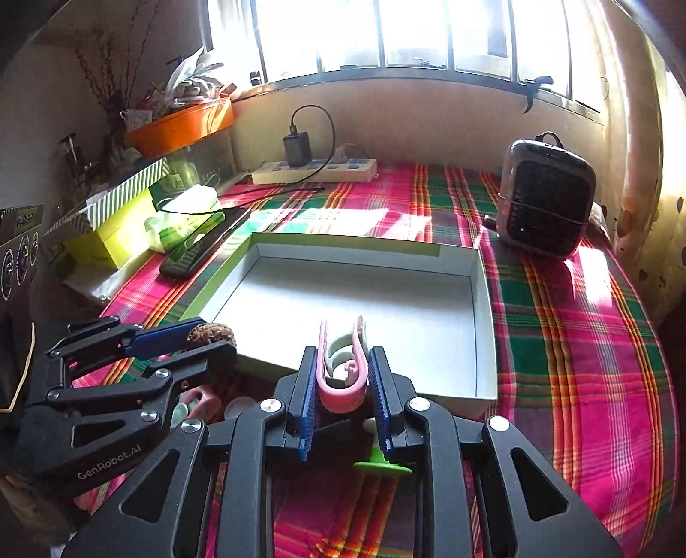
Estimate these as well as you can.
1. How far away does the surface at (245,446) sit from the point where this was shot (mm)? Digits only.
60
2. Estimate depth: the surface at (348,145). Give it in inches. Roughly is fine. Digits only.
20
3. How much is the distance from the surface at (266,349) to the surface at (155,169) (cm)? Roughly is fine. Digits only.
44
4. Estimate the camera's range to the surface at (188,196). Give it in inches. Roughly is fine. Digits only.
15
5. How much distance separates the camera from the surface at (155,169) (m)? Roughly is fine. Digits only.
0.38
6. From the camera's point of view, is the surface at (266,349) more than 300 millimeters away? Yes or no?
No
